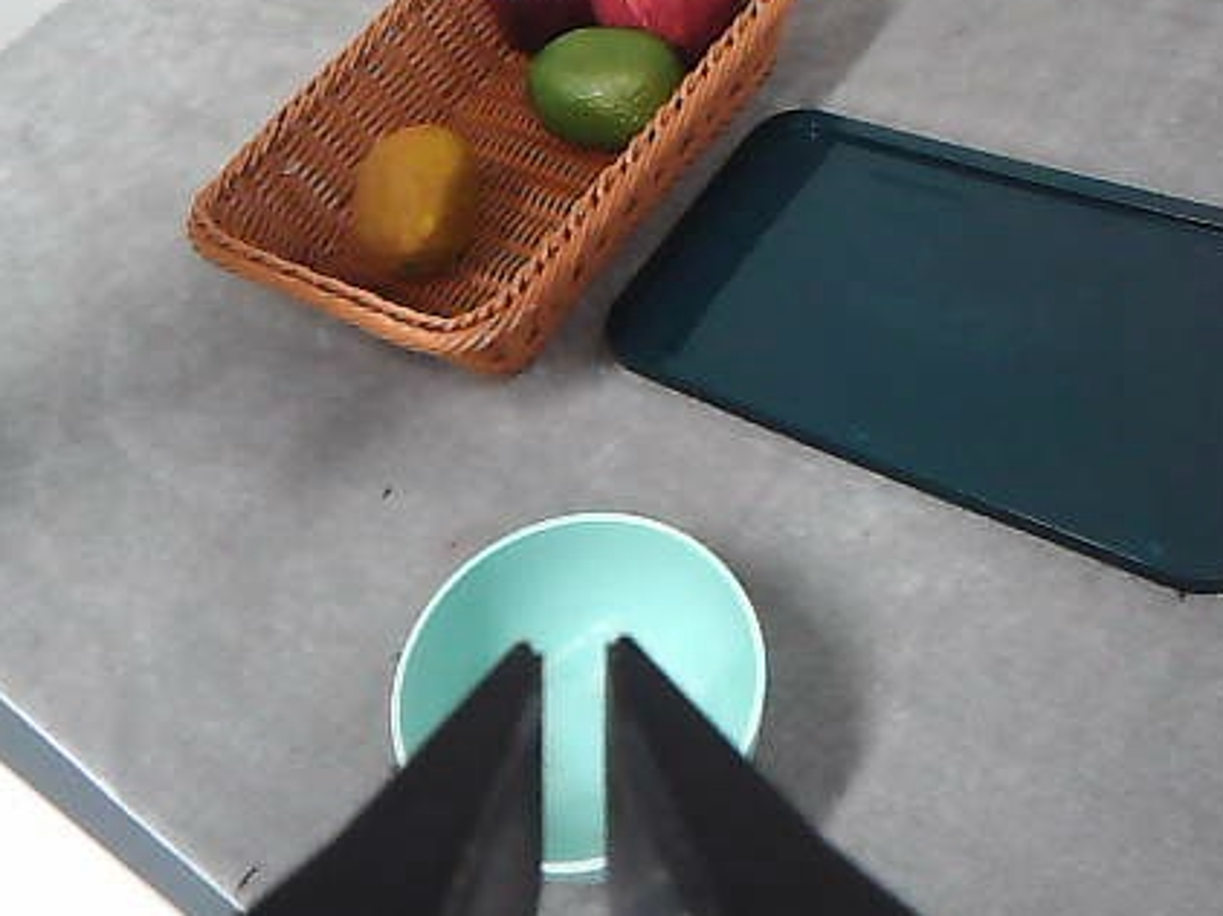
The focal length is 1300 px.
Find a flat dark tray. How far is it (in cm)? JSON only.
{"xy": [1001, 334], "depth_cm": 50.8}
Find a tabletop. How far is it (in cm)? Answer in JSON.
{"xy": [137, 459], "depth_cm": 59.2}
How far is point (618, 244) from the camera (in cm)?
58.0
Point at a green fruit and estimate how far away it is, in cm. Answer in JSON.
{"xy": [604, 85], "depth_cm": 58.4}
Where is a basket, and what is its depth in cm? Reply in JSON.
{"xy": [317, 114], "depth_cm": 62.6}
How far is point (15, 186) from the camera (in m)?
0.75
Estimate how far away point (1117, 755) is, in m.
0.40
